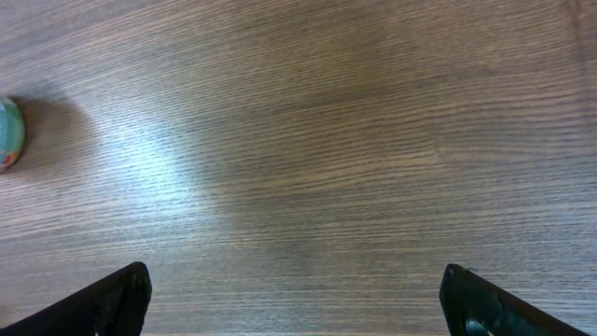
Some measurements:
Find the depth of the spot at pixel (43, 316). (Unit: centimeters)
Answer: 6.1 cm
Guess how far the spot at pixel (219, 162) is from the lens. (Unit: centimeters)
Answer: 20.2 cm
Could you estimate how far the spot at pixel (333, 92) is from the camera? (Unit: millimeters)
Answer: 187 mm
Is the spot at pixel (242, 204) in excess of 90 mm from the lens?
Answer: yes
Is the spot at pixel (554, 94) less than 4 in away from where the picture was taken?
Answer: no
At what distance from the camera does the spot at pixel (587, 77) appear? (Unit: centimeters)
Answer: 15.6 cm
